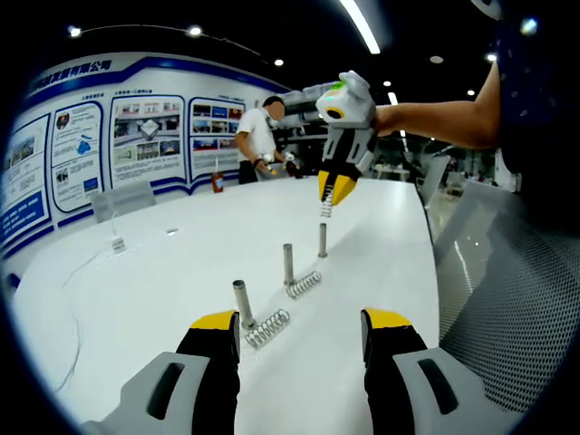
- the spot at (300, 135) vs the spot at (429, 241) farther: the spot at (300, 135)
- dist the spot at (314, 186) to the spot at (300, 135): 1567 millimeters
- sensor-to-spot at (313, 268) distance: 291 millimeters
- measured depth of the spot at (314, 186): 1105 millimeters
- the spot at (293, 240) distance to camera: 392 millimeters
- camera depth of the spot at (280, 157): 1633 millimeters
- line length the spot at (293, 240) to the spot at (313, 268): 111 millimeters
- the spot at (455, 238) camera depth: 270 millimeters
